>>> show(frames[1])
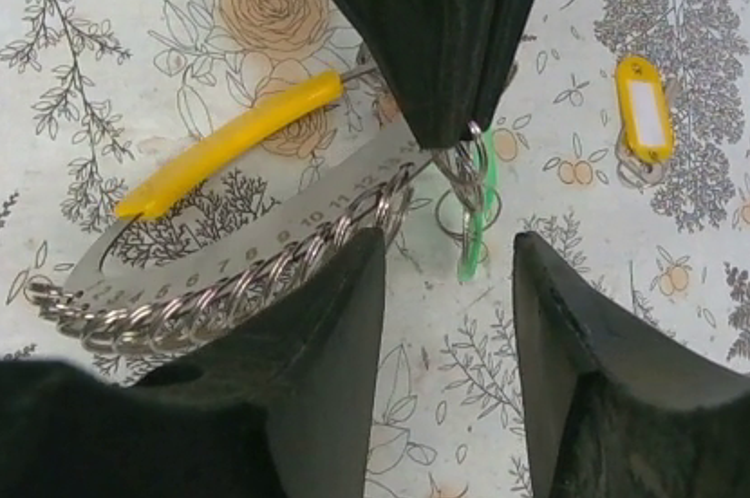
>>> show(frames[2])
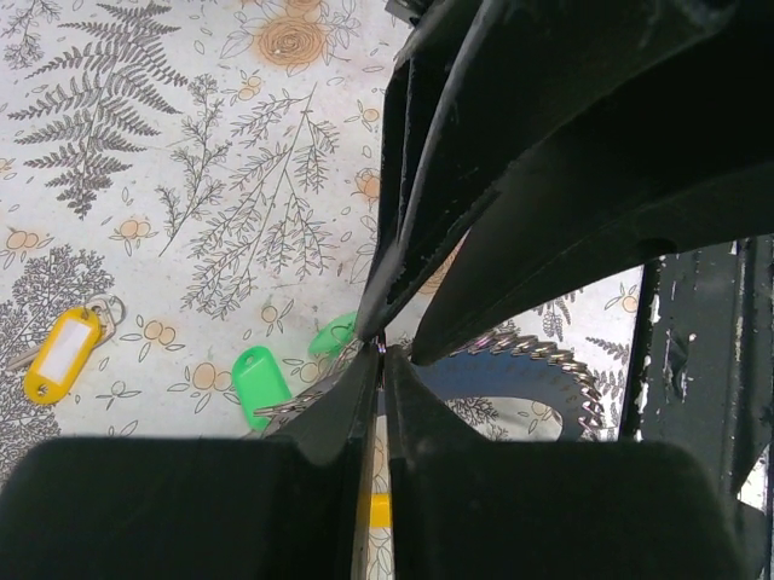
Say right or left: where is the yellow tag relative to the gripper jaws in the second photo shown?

Left.

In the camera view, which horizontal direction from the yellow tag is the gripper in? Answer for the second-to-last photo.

Left.

